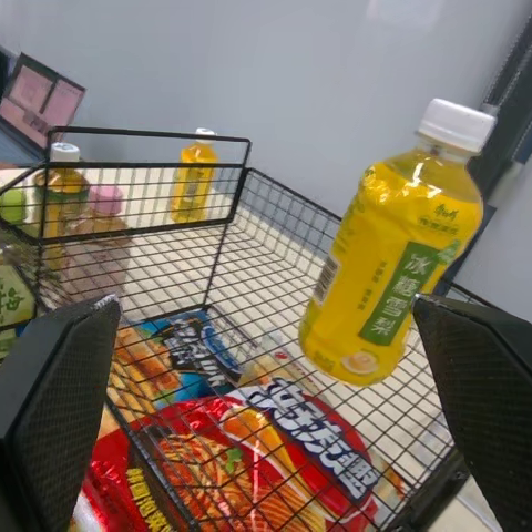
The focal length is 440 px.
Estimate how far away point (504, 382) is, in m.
0.072
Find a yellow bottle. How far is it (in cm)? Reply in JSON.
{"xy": [412, 218], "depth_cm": 19.2}
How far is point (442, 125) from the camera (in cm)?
18.8
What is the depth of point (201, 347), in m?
0.352
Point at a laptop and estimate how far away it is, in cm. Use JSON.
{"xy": [40, 100], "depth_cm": 112.3}
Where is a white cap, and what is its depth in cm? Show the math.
Pixel: (453, 124)
Endpoints: (424, 115), (488, 136)
Size in the image = sqrt((488 - 424)^2 + (136 - 115)^2) = 67 px
Real size ≈ 2.9 cm
Depth = focal length * real size / size in the image = 440 * 2.9 / 67 = 19.0 cm
